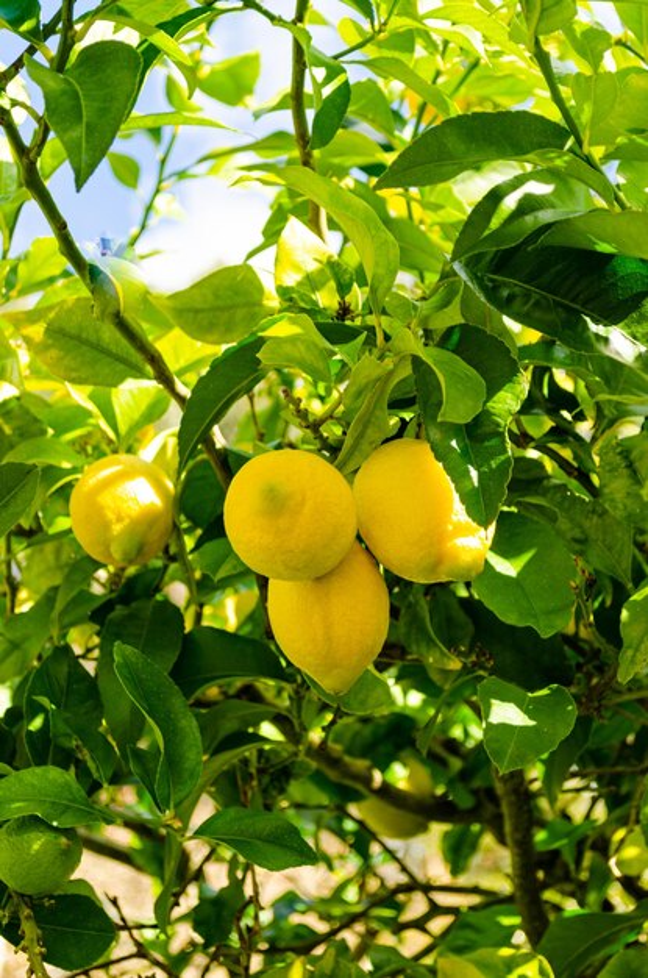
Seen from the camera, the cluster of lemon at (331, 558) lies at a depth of 92.7 centimeters.
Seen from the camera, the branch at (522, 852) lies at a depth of 142.4 centimeters.
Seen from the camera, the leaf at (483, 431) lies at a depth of 91.1 centimeters.
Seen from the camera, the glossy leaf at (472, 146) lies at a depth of 100.4 centimeters.
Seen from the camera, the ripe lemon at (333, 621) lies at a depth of 94.3 centimeters.
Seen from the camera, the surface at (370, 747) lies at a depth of 157.9 centimeters.
